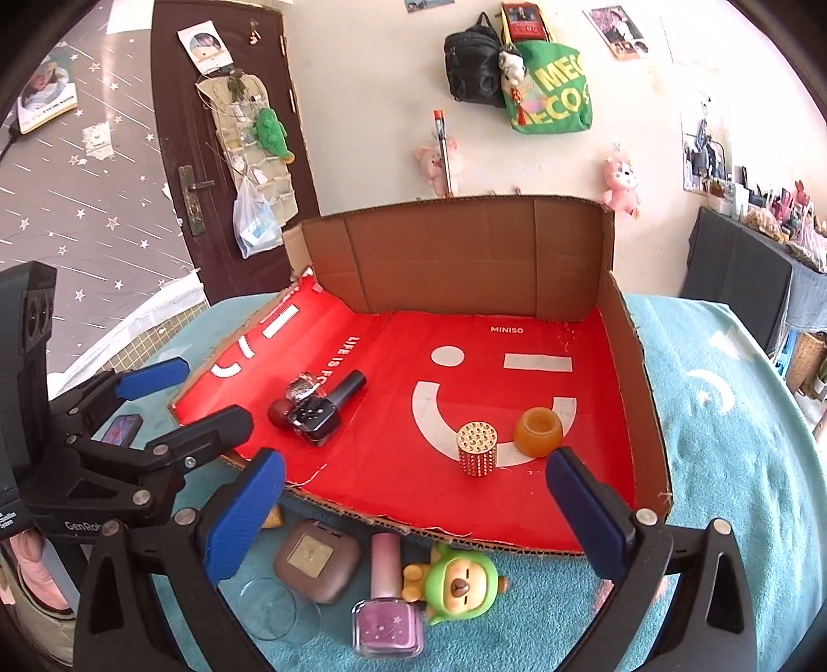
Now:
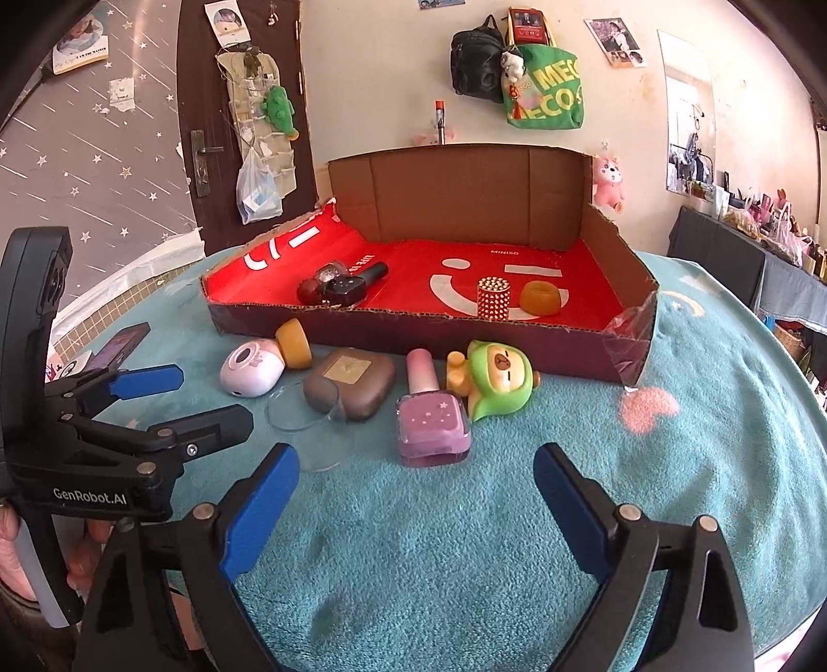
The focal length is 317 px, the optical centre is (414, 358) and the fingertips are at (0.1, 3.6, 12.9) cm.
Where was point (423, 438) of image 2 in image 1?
[376, 649]
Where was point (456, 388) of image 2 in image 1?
[412, 600]
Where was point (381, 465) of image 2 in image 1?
[345, 650]
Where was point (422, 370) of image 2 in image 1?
[384, 567]
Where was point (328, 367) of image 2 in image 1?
[293, 550]
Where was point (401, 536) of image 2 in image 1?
out of view
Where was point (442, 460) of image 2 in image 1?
[398, 655]
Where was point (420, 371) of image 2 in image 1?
[382, 568]
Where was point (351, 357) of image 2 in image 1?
[314, 539]
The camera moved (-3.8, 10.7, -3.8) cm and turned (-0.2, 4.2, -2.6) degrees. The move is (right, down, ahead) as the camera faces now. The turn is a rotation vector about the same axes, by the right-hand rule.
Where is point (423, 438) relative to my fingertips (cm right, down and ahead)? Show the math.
Match in image 1: (376, 649)
Lens distortion: too large to triangulate
Depth by eye: about 14.3 cm
Right of the camera = (x - centre x) * depth / focal length = (423 - 414) * 14.3 / 317 = 0.4 cm
Down from the camera = (y - centre y) * depth / focal length = (438 - 358) * 14.3 / 317 = 3.6 cm
From the fingertips = (right, down, depth) - fingertips = (0.4, 3.6, 14.3) - (0.1, 3.6, 12.9) = (0.3, 0.0, 1.4) cm
Between the fingers? maybe
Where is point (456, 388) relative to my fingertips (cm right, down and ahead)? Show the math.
Match in image 1: (412, 600)
Lens distortion: too large to triangulate
Depth by eye: about 16.3 cm
Right of the camera = (x - centre x) * depth / focal length = (456 - 414) * 16.3 / 317 = 2.2 cm
Down from the camera = (y - centre y) * depth / focal length = (388 - 358) * 16.3 / 317 = 1.5 cm
From the fingertips = (right, down, depth) - fingertips = (2.2, 1.5, 16.3) - (0.1, 3.6, 12.9) = (2.1, -2.1, 3.4) cm
Between the fingers? no
